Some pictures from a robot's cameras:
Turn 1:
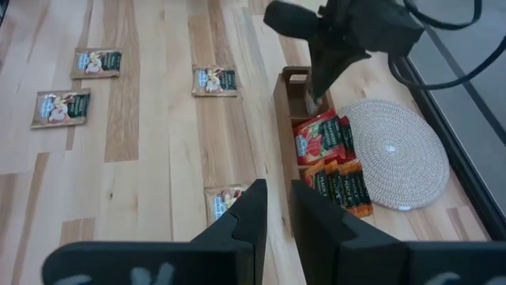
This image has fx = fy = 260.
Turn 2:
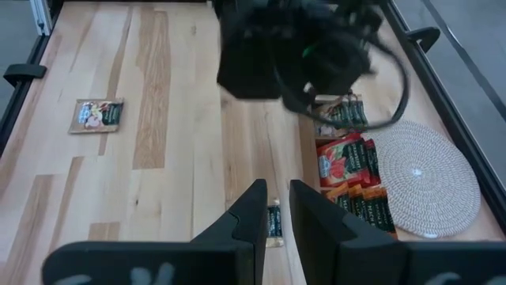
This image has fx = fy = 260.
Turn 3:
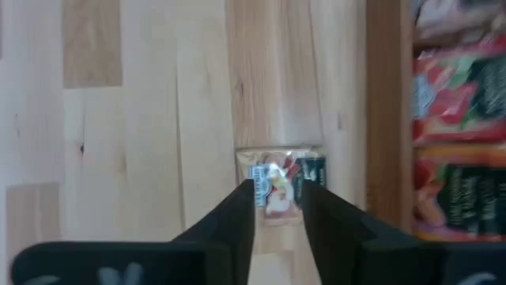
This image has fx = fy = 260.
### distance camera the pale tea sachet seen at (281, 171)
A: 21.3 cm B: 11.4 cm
A: 21.3 cm

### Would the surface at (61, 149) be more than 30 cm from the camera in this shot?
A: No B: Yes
A: No

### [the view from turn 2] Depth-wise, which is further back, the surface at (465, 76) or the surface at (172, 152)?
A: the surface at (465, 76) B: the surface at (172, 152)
A: the surface at (465, 76)

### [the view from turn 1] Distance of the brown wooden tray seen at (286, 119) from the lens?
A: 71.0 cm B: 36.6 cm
B: 36.6 cm

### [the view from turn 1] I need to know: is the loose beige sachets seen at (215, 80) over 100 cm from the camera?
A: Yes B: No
B: No

